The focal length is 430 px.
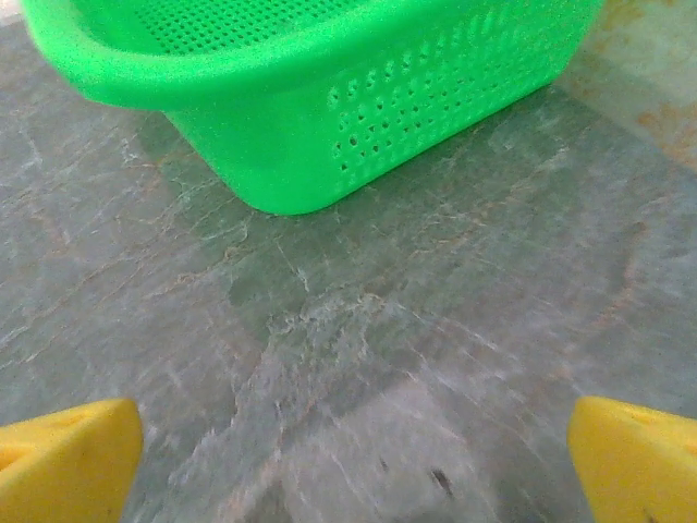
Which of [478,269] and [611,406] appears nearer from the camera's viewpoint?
[611,406]

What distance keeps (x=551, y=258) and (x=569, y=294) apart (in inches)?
0.67

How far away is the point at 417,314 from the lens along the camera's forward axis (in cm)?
16.4

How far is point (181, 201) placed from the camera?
213 mm

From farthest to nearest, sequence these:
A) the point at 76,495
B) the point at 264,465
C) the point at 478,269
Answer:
the point at 478,269 → the point at 264,465 → the point at 76,495

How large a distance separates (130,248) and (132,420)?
0.128 m

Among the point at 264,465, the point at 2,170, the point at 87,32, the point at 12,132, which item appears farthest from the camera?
the point at 12,132

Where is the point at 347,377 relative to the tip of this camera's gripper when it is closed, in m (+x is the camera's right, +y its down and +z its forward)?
(-0.002, 0.008, 0.059)

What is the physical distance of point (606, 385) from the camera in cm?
14.2

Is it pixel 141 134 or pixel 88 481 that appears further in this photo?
pixel 141 134

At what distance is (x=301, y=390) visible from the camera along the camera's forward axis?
0.152 metres

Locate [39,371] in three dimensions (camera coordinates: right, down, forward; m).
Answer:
(-0.124, 0.045, 0.167)

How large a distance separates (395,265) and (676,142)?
5.87 inches

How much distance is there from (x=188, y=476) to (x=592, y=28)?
297mm

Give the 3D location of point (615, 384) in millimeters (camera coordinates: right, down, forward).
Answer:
(88, 42, 141)

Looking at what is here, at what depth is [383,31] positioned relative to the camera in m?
0.105

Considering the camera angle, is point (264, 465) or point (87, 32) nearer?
point (87, 32)

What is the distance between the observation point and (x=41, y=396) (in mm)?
161

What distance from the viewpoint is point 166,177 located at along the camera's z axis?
22.4 centimetres

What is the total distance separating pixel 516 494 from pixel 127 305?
0.535 ft

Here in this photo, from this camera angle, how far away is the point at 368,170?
0.183 m

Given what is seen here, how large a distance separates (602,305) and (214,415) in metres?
0.148

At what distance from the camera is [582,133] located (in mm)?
210

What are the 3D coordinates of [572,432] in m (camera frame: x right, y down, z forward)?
(0.048, 0.038, 0.093)

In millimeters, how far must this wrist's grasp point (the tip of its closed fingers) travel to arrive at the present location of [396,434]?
54

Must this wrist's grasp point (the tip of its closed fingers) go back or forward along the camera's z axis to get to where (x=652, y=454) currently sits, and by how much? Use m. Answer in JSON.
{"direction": "back", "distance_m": 0.024}

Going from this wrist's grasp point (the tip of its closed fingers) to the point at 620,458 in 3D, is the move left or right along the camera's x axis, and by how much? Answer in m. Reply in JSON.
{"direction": "right", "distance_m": 0.049}
